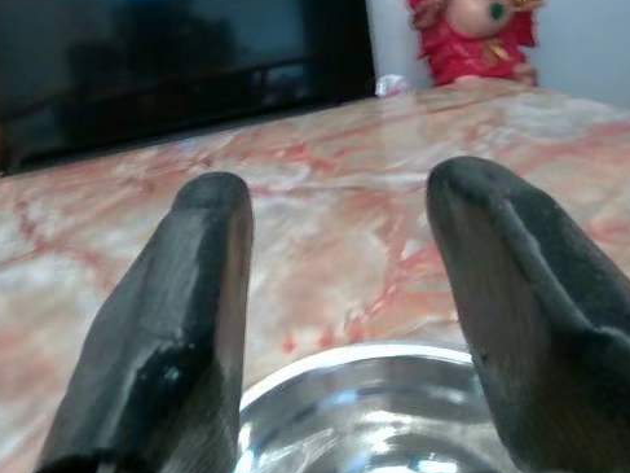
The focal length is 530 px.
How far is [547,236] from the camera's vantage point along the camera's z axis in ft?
0.224

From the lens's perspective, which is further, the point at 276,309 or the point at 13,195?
the point at 13,195

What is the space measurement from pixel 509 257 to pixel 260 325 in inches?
9.92

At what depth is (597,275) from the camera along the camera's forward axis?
64 mm

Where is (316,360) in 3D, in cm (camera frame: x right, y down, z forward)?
(0.0, 5.0, 21.3)

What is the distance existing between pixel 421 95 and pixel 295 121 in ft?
0.653

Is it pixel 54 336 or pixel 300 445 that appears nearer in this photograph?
pixel 300 445

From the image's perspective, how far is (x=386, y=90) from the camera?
126.7 cm

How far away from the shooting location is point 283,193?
0.505 metres

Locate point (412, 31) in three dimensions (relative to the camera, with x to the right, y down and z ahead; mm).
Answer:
(255, -537, 1348)

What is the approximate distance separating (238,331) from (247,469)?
0.477ft

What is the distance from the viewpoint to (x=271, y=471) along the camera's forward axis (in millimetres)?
198

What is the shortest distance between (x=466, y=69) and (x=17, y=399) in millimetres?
1162

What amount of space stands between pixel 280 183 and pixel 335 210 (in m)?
0.108

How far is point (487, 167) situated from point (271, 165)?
51.9cm

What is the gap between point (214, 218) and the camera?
0.244 feet

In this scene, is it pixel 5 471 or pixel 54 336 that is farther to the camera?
pixel 54 336

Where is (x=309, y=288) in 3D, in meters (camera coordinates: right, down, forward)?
(-0.003, 0.033, 0.338)

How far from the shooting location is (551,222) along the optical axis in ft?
0.233

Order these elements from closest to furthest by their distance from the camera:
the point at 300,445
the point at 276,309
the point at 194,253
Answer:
the point at 194,253 < the point at 300,445 < the point at 276,309

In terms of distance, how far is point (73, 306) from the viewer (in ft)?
1.207

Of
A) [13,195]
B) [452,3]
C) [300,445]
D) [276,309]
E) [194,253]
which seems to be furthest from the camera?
[452,3]

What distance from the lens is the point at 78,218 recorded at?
1.795 feet
